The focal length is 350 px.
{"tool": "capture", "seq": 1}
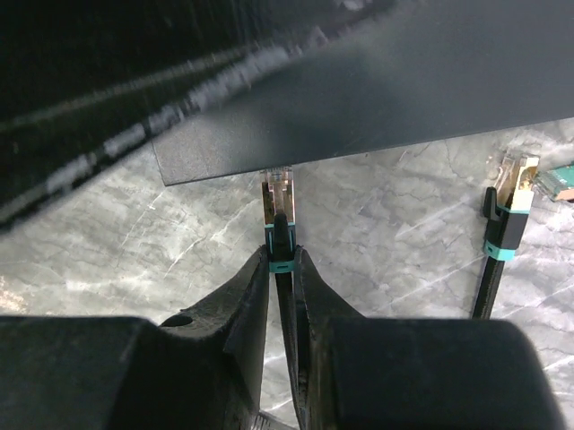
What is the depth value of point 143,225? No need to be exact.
6 in
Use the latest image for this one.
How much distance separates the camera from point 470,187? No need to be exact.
6 in
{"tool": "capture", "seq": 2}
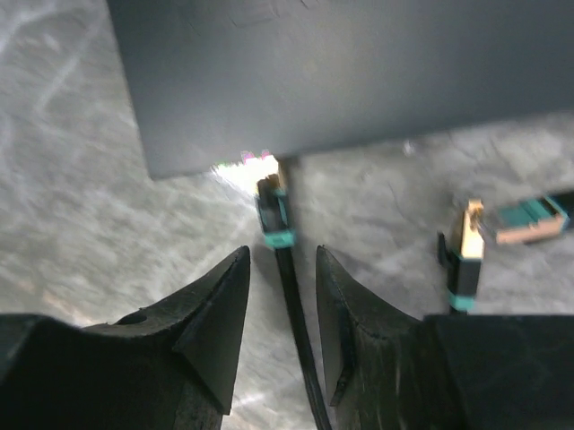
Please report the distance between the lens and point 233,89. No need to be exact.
5 in
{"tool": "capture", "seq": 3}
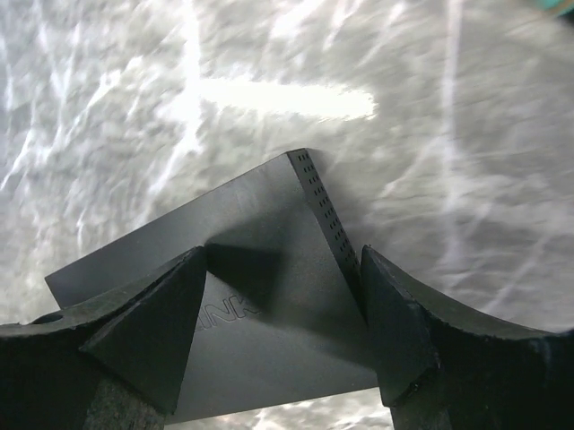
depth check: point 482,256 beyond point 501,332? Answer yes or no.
yes
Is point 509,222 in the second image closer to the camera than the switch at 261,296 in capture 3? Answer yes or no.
yes
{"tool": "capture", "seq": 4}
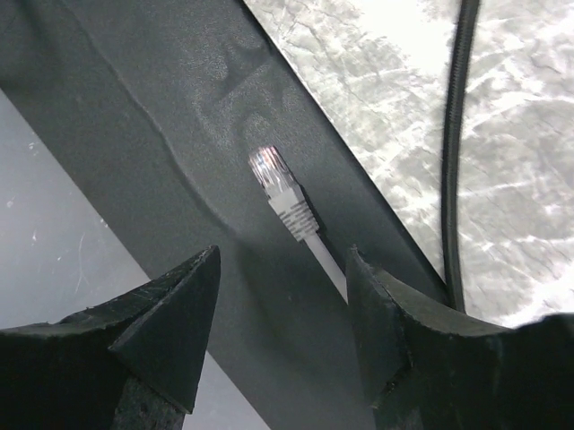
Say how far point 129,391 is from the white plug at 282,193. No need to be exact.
4 in
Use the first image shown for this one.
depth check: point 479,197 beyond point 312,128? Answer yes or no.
yes
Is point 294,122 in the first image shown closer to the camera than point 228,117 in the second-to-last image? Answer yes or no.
yes
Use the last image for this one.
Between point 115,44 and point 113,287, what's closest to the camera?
point 115,44
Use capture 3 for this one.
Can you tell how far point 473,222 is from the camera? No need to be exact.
5 in
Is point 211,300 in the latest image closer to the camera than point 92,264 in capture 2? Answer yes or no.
yes
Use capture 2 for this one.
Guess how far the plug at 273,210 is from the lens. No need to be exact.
6 in
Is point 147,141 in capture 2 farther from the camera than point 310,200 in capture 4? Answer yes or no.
no
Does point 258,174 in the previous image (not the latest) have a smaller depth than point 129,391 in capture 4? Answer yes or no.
no
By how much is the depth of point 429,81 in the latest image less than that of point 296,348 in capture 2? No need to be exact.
1 in
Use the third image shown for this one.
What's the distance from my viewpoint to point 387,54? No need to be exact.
5 in
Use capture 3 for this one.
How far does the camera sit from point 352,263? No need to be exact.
6 in
